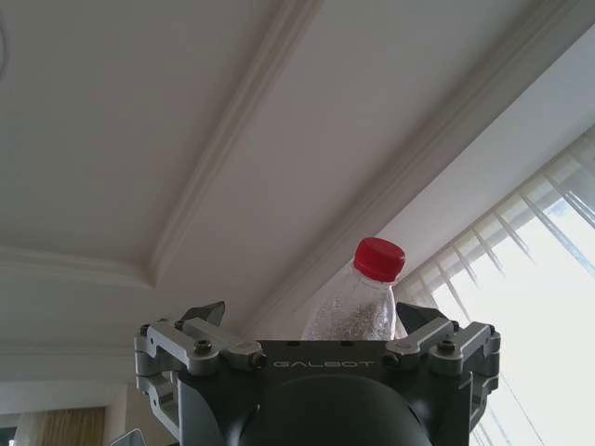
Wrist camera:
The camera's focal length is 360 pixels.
How far off is the spot at pixel (70, 299) from whoever took this picture? 2.34 m
Is it the case that the spot at pixel (118, 208) lies farther from the camera than the spot at pixel (382, 86)? yes
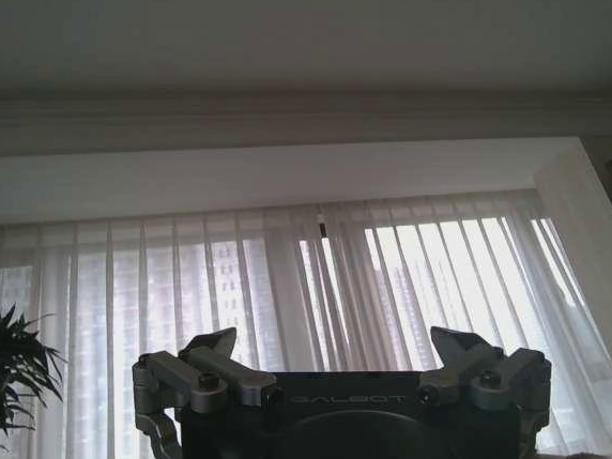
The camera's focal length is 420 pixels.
How far off is the spot at pixel (93, 278) from whoever took this picture? 2.44 m
Is it the case that the spot at pixel (413, 167) lies farther from the camera than the white moulded cornice located at (312, 110)? yes
